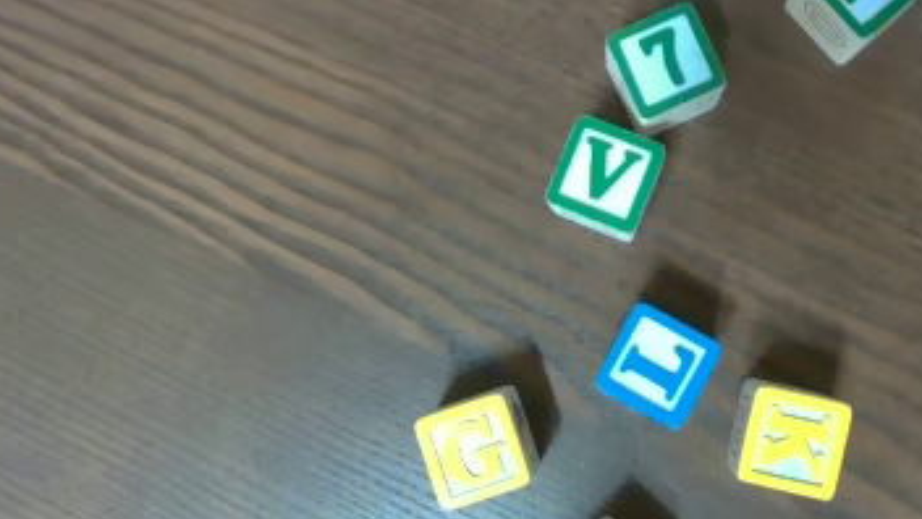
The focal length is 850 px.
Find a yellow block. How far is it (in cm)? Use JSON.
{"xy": [472, 436], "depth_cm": 26.5}
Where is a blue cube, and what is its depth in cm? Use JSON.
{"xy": [658, 368], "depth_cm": 26.2}
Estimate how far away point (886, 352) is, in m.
0.288
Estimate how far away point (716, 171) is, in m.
0.294
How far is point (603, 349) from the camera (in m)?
0.294
